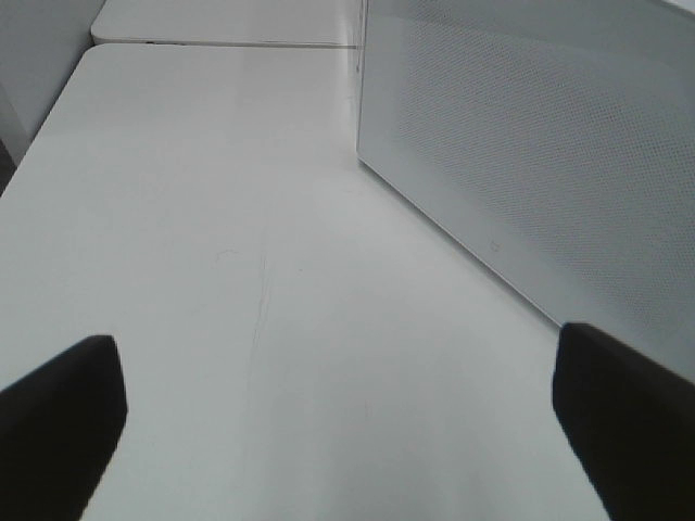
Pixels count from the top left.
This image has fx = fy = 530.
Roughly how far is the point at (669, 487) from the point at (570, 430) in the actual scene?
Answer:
3.2cm
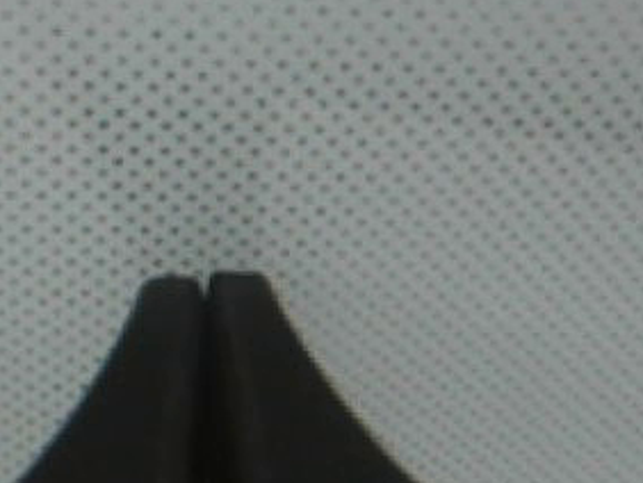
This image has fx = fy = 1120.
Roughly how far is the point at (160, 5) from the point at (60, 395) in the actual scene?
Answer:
5.7cm
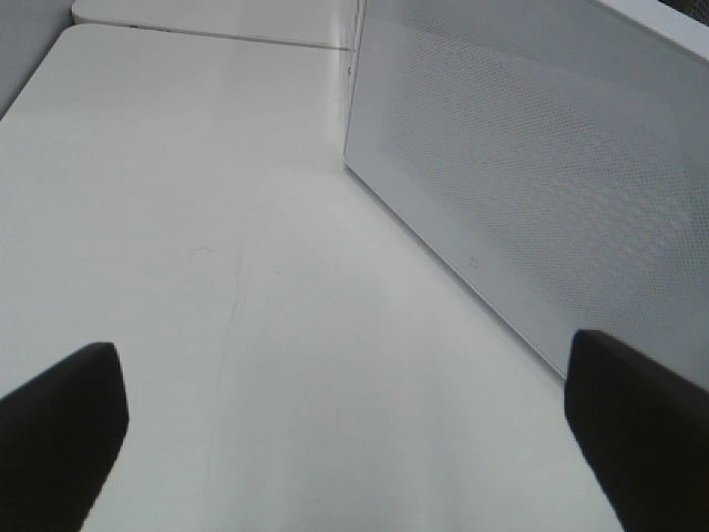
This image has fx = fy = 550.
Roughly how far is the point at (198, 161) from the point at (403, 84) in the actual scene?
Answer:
22.2cm
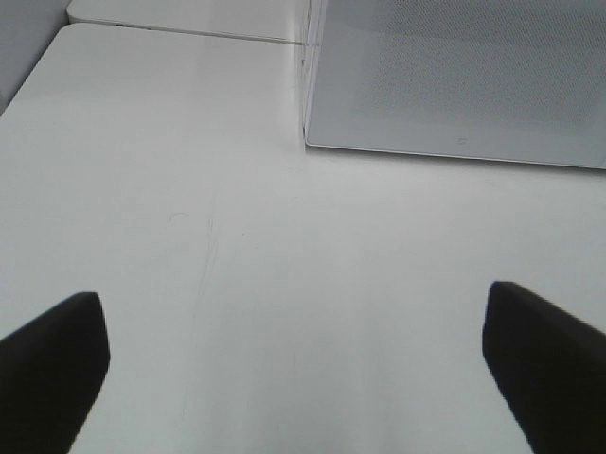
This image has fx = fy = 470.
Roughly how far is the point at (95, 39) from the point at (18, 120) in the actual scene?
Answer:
18.9cm
